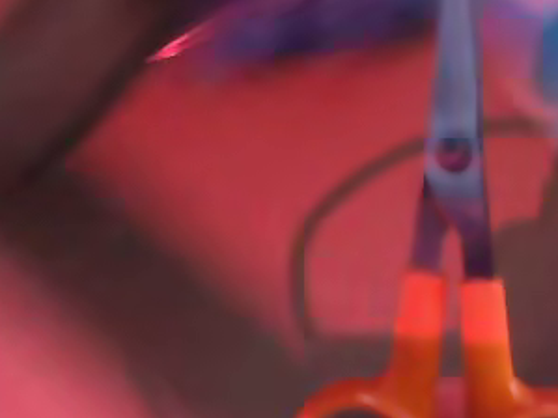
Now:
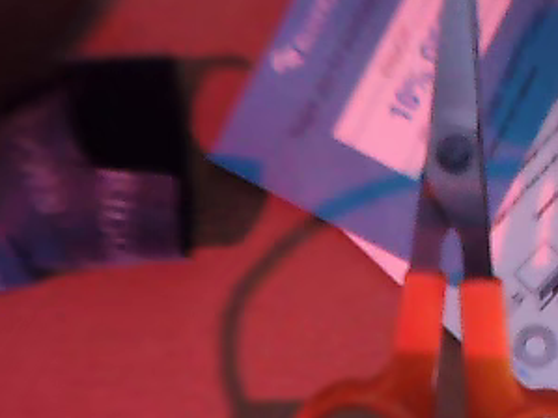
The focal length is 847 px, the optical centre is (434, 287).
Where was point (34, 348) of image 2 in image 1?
[261, 136]
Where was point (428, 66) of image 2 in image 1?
out of view
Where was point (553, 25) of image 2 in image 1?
out of view
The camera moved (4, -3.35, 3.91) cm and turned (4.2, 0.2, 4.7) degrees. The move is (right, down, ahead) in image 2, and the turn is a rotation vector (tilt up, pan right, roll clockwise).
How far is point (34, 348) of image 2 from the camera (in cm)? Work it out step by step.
Same point in image 1: (261, 136)
Lens distortion: small
Corrected for the turn = (261, 136) rotated by (-4.2, -0.2, -4.7) degrees = (250, 214)
Disparity in x = 250 - 34 = 216 px
Pixels from centre = 250 - 434 = -184 px
Depth = (focal length * move right - pixels from centre * move ahead) / disparity = (847 * 4 - (-184) * 3.91) / 216 = (3388 - (-719.44)) / 216 = 4107.44 / 216 = 19.0 cm
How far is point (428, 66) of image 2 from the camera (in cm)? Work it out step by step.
Same point in image 1: out of view, so can't triangulate
Estimated depth ~ 19.2 cm
